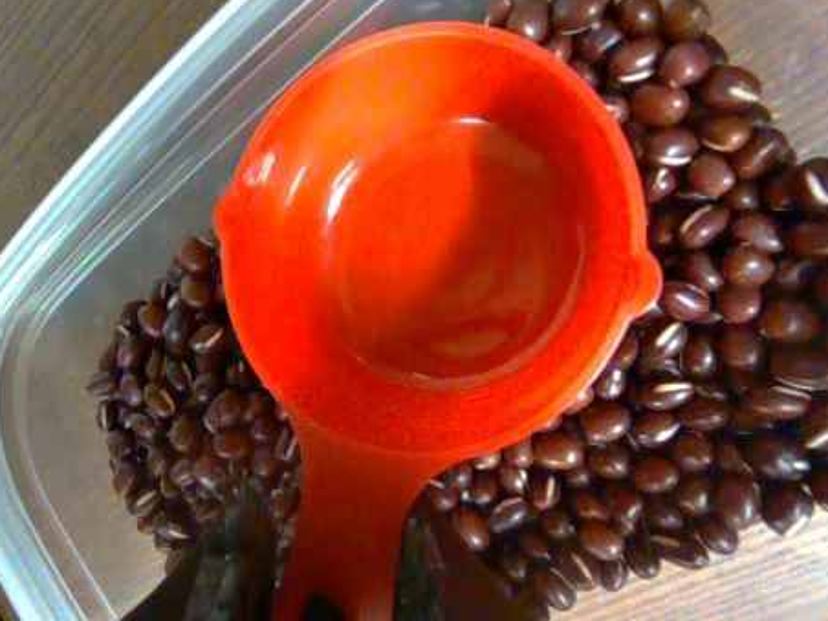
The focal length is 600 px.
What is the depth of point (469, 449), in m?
0.084
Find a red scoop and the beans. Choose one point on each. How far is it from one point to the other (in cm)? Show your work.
Red scoop: at (444, 237), depth ≈ 9.8 cm
Beans: at (755, 328), depth ≈ 8.6 cm
Difference across the image ≈ 4.6 cm
Depth difference = 9.8 − 8.6 = 1.2 cm
Straight-line distance = √(difference across the image² + depth difference²) = √(4.6² + 1.2²) = 4.8 cm
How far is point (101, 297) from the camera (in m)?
0.190
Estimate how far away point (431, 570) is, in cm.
6.5
